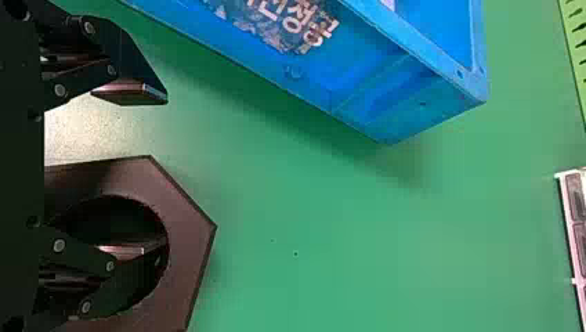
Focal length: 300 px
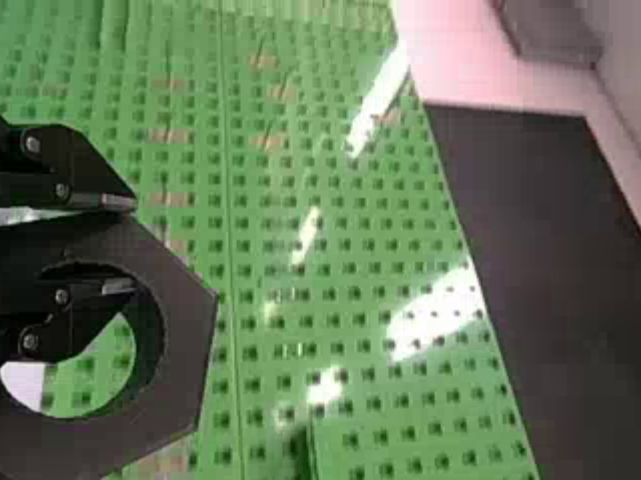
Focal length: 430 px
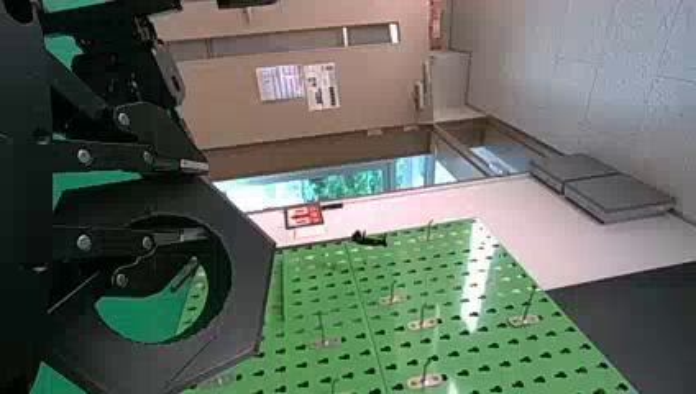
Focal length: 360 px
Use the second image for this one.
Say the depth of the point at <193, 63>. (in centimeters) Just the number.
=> 98.0
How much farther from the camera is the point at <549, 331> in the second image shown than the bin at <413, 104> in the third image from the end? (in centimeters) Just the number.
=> 73.1
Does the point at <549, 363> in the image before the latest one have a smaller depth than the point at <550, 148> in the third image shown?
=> Yes
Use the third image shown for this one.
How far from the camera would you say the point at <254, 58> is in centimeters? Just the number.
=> 228.4
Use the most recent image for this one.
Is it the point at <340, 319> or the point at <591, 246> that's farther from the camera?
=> point at <591, 246>
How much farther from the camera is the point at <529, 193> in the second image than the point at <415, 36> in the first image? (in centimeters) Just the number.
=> 96.3
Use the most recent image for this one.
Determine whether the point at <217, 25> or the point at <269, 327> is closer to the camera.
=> point at <269, 327>
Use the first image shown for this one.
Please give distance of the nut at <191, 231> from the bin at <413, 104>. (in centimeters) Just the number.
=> 18.7
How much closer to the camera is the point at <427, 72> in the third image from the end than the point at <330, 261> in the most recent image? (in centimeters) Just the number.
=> 93.3
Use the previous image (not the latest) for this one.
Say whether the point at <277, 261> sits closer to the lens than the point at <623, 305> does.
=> Yes
